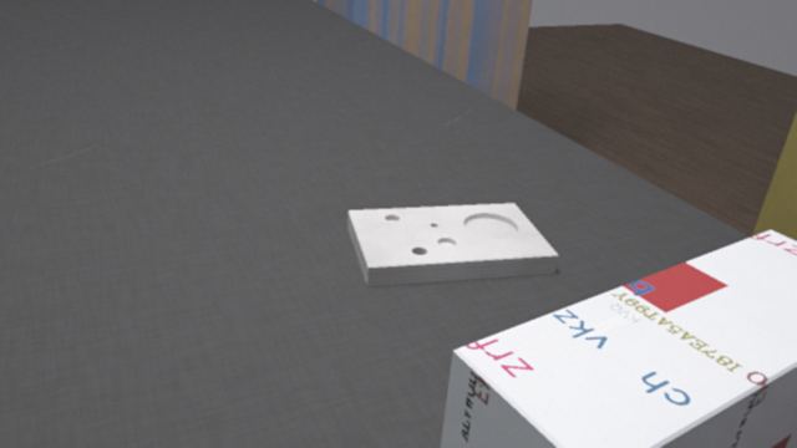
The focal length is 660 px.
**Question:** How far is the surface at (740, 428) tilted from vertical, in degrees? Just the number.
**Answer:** 0

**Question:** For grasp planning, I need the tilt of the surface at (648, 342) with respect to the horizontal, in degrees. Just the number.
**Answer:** 0

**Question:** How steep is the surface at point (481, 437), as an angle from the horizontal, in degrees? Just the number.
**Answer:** 90

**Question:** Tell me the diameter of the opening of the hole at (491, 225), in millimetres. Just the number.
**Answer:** 31

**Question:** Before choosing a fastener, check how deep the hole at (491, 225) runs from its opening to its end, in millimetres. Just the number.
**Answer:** 4

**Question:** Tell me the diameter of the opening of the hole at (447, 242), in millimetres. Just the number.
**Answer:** 10

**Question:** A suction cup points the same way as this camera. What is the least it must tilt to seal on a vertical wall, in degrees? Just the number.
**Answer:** 28

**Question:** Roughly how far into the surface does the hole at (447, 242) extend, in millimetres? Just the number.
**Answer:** 3

